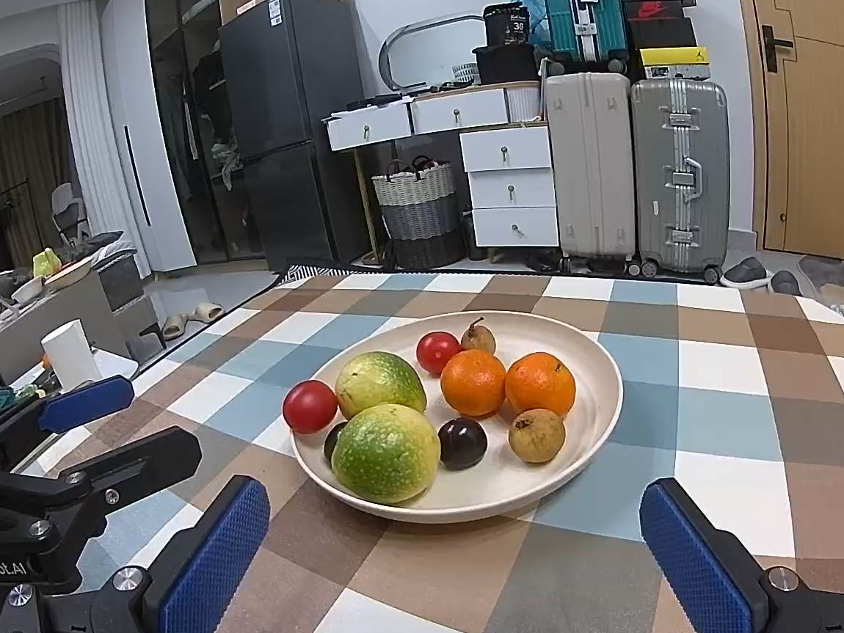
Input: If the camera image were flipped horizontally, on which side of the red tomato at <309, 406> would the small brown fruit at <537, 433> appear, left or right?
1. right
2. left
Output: 2. left
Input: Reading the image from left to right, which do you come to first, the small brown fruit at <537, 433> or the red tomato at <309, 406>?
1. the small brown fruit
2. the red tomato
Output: 2. the red tomato
